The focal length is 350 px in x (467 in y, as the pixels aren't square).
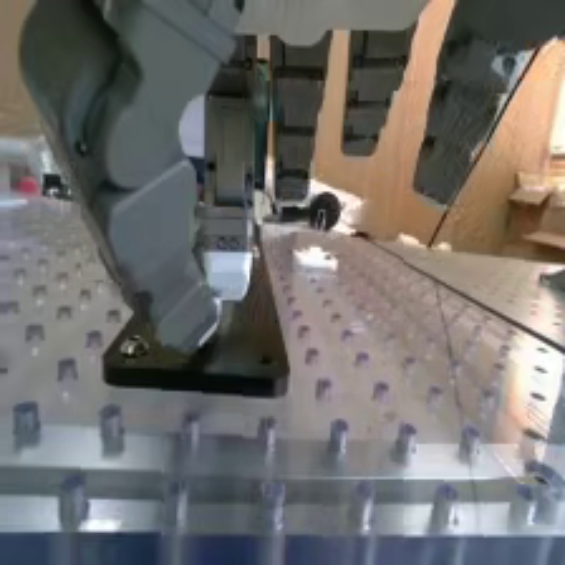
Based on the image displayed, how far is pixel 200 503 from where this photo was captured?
0.088 metres

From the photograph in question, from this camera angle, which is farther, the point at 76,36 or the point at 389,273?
the point at 389,273

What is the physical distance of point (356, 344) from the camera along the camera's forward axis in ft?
0.602

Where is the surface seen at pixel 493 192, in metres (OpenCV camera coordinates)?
(1.828, -0.590, 3.031)

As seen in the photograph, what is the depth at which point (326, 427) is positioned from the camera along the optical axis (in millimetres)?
119

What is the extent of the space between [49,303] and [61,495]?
4.89 inches

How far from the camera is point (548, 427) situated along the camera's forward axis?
136mm

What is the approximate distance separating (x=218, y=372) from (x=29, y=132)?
10.587 feet

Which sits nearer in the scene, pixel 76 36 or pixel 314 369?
pixel 76 36

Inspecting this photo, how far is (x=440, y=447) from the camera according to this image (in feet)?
0.385

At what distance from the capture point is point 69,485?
3.25 inches

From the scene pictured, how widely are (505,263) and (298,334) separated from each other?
20.31 inches

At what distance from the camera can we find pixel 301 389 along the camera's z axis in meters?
0.138

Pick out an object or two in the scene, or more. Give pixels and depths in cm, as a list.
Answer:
- smaller nut [132, 344]: 13.2 cm

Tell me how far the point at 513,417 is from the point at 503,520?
5.7 cm

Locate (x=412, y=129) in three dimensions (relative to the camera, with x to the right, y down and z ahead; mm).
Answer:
(1027, -930, 2801)

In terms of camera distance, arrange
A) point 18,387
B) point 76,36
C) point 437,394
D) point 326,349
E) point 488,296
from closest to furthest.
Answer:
point 76,36, point 18,387, point 437,394, point 326,349, point 488,296

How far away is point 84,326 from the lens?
162 mm
